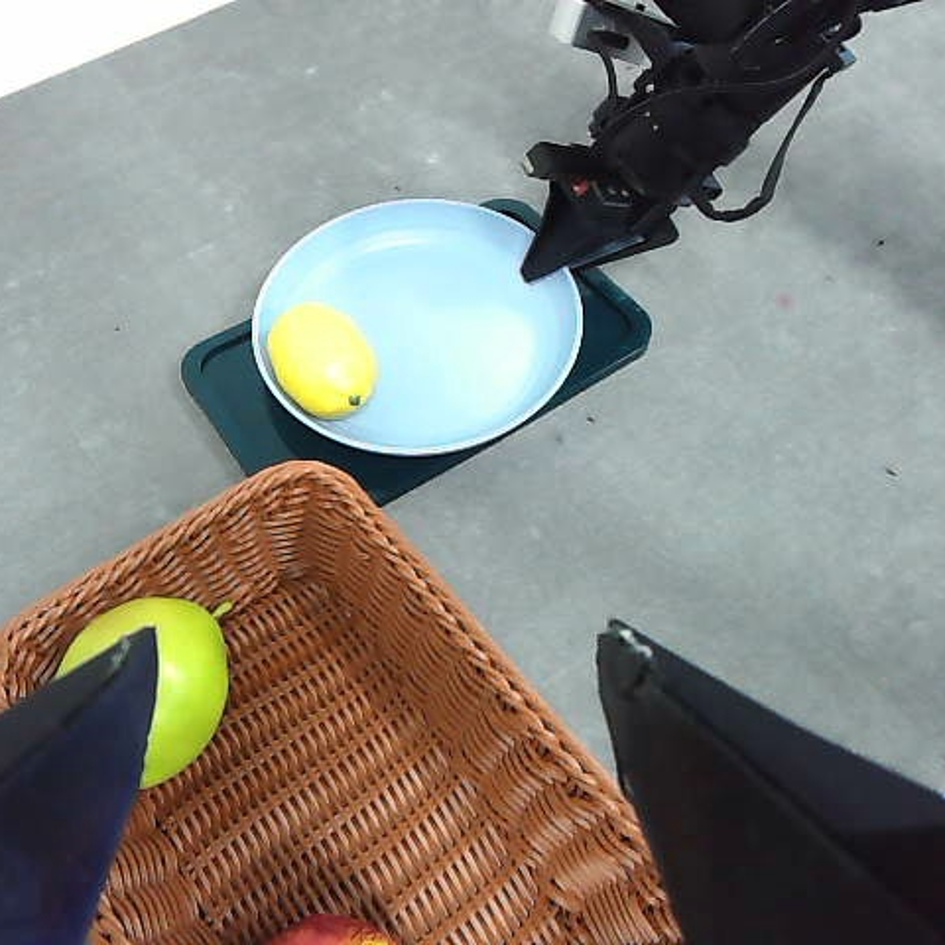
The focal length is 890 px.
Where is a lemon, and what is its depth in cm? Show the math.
Position in the image: (323, 363)
Endpoints: (295, 305), (349, 412)
Size in pixels = sqrt((349 - 295)^2 + (412 - 305)^2) = 120 px
Physical size: about 7.2 cm
Depth = focal length * physical size / size in pixels = 890 * 7.2 / 120 = 53.4 cm
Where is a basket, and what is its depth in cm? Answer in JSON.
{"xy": [386, 778], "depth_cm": 11.5}
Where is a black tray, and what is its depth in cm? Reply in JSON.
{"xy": [262, 434], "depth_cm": 54.5}
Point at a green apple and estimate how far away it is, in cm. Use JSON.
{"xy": [193, 680], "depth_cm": 38.8}
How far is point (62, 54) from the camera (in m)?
0.74
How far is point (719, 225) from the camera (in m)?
0.63
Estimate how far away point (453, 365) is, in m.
0.57
